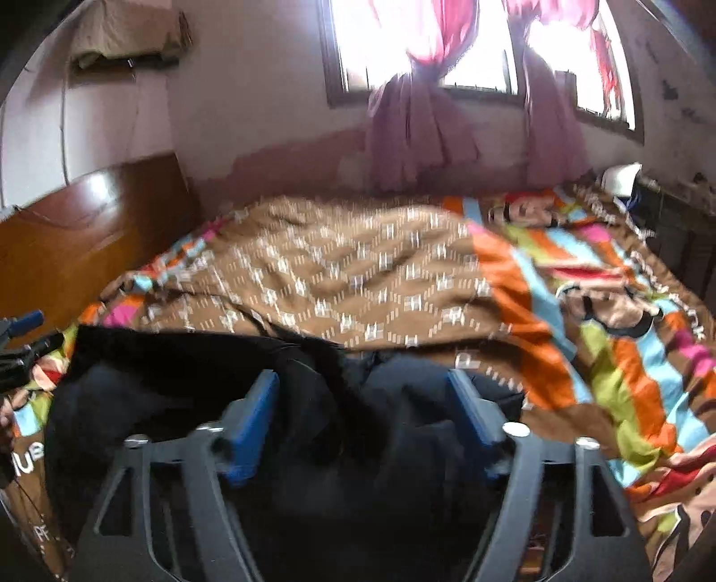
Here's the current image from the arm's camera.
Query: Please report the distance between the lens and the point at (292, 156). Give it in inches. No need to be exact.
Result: about 44 inches
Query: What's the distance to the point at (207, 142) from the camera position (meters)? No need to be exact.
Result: about 1.08 meters
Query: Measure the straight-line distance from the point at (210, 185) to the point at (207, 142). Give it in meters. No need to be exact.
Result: about 0.24 meters
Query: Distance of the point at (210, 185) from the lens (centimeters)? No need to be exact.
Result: about 121 centimeters
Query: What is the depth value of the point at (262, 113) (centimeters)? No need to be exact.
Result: about 100 centimeters
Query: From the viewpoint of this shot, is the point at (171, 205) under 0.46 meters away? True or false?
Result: false
